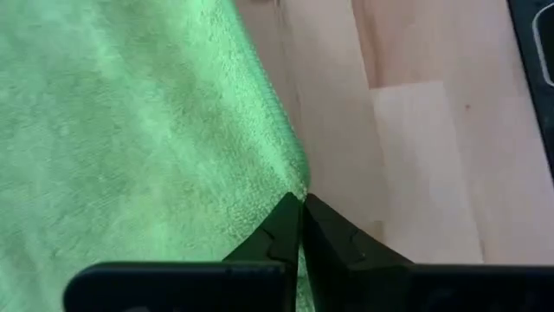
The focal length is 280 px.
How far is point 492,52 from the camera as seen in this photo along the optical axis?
0.460ft

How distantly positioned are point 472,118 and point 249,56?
0.112 m

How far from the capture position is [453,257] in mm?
133

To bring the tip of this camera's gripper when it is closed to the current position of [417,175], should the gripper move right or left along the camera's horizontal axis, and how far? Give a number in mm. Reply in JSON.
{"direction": "right", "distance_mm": 56}

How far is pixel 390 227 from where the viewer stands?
0.131 metres

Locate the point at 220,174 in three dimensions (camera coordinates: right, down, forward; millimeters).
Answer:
(-25, 7, 121)

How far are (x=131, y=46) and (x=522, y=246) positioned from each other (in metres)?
0.207

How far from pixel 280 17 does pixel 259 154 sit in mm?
67

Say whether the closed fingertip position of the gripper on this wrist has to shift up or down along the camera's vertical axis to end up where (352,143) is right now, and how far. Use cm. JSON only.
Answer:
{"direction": "up", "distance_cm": 2.6}

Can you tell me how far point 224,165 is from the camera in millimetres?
121

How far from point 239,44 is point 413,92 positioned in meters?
0.086

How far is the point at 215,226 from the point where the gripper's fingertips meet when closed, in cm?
4.0

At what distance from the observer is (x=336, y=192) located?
0.130 metres

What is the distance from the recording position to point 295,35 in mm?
134

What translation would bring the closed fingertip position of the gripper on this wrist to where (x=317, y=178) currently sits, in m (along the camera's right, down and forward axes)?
(0.007, -0.010, 0.021)

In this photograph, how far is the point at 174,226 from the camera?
12.0 cm

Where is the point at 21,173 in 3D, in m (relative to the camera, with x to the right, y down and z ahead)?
(-0.110, 0.007, 0.118)

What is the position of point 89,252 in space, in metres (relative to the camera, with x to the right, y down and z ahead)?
(-0.081, 0.040, 0.118)

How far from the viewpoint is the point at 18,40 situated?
121 millimetres

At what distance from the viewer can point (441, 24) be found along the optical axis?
0.457 ft
